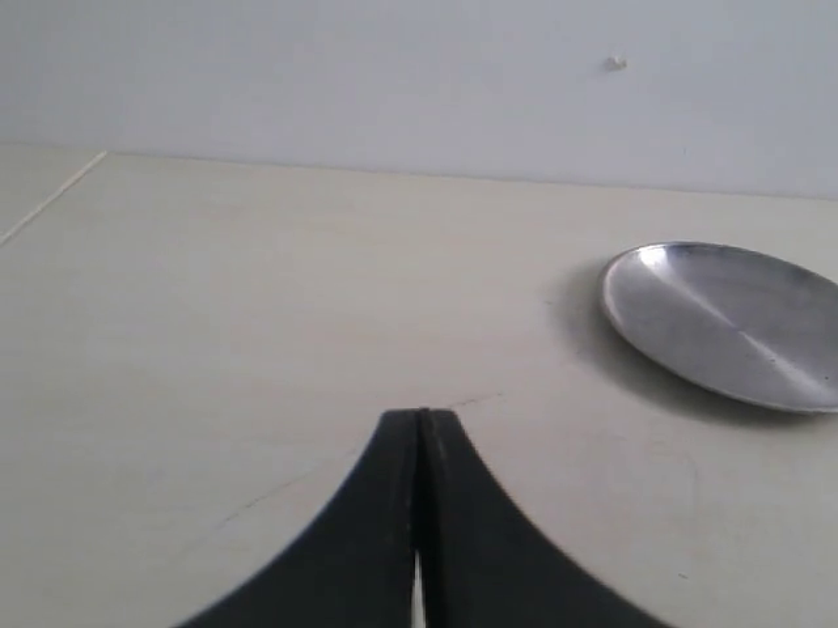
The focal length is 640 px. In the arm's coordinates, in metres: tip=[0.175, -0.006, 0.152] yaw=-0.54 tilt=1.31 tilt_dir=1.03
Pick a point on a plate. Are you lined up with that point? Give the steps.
Plate: at (727, 321)
Spot straight below the gripper: below the image
Error right in the image ≈ 0.229 m
Error up in the image ≈ 0.295 m
Image right, in the arm's axes = (cos(yaw), sin(yaw)) = (cos(-0.54), sin(-0.54)) = (0.858, -0.514)
Image up, in the arm's axes = (-sin(yaw), cos(yaw)) = (0.514, 0.858)
Move = error right · image right + error up · image up = 0.229 · (0.858, -0.514) + 0.295 · (0.514, 0.858) = (0.348, 0.135) m
Target = tip + move = (0.175, -0.006) + (0.348, 0.135) = (0.523, 0.129) m
Distance to move = √(0.348² + 0.135²) = 0.373 m
Lined up (within 0.02 m)? 0.373 ≥ 0.02, so no
